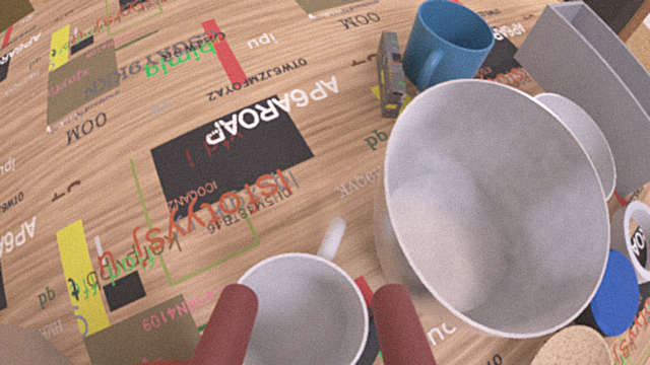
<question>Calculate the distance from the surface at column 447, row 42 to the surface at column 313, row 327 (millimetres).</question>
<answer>~258 mm</answer>
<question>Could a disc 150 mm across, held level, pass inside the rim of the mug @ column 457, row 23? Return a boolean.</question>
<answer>false</answer>
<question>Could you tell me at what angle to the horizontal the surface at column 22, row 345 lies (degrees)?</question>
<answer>~90°</answer>
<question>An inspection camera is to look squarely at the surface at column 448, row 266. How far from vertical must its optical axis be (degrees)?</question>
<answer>~0°</answer>
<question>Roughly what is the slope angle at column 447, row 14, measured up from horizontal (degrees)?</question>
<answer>~90°</answer>
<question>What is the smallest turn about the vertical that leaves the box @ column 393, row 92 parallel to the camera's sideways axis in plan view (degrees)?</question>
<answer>~89°</answer>
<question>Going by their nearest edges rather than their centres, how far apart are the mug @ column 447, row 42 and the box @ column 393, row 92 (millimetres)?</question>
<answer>~13 mm</answer>
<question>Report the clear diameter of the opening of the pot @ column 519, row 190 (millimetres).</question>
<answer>~155 mm</answer>
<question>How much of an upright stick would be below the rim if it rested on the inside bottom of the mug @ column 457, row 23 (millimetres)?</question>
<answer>~65 mm</answer>
